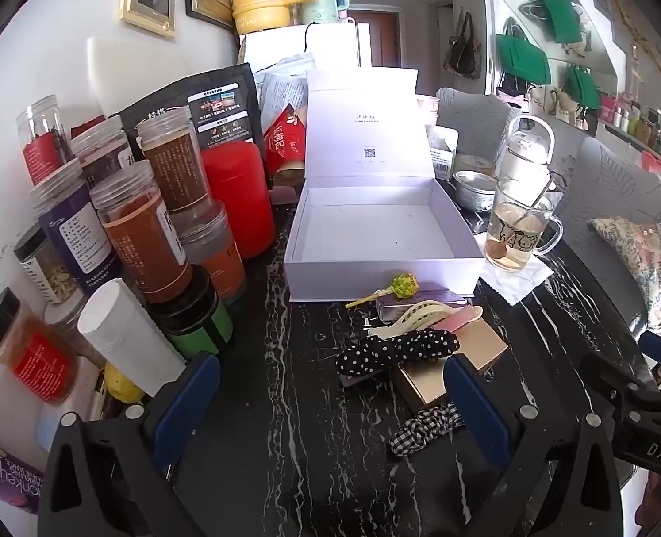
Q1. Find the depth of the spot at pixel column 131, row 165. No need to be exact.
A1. 17 cm, roughly.

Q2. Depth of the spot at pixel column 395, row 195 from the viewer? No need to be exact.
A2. Depth: 45 cm.

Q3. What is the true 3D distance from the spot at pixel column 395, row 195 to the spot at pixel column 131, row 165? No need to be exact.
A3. My estimate is 40 cm.

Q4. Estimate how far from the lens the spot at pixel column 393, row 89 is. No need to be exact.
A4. Approximately 46 cm.

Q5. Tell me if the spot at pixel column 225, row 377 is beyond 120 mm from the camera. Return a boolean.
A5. true

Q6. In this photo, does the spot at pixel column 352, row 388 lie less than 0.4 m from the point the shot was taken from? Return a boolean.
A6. true

